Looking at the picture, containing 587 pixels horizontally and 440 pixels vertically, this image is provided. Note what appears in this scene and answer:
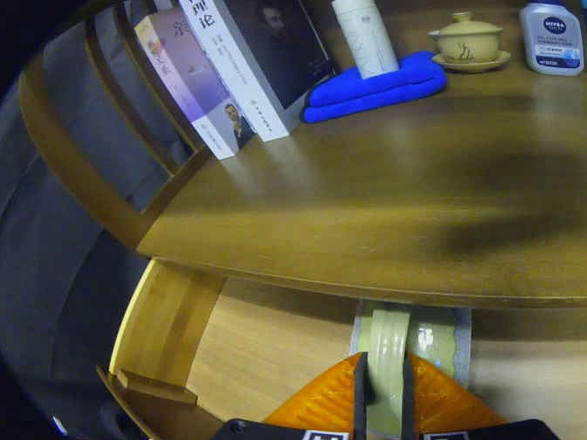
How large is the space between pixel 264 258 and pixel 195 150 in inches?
9.69

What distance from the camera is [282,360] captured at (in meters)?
0.23

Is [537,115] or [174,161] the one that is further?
[174,161]

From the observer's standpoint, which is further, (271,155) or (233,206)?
(271,155)

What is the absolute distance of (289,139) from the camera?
25.8 centimetres

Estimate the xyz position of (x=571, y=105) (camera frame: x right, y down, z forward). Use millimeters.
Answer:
(190, -110, 120)

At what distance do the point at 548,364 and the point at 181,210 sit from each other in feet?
1.11

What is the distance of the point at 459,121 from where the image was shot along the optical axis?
0.526ft

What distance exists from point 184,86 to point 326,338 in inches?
11.75

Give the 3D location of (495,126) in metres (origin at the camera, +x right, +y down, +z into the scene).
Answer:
(0.120, -0.073, 0.140)

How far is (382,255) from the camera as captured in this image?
11.4 cm

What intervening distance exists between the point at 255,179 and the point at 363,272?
142mm

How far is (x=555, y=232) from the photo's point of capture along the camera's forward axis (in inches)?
3.00

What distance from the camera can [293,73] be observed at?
10.43 inches

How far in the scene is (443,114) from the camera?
0.18 m

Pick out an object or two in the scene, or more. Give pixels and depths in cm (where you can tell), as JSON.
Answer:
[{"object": "folded blue cloth", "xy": [374, 93], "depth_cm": 22.0}, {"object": "white lotion bottle", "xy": [550, 31]}, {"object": "open drawer", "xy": [262, 353], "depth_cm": 24.1}, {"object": "saucer", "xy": [474, 66], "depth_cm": 19.9}, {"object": "countertop", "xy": [436, 188], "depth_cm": 12.6}, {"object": "white pump bottle", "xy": [363, 22]}]

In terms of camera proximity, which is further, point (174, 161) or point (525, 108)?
point (174, 161)

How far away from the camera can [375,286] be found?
0.345 ft
